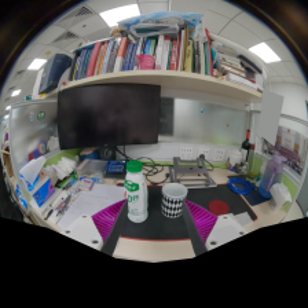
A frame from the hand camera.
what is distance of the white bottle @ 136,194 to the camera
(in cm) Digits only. 28.5
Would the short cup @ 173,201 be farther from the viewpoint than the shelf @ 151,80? no
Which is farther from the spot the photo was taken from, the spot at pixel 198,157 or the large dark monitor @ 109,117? spot at pixel 198,157
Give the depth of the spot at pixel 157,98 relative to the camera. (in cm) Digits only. 57.5
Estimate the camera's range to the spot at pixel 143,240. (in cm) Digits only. 26.5
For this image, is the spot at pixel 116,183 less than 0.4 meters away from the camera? no
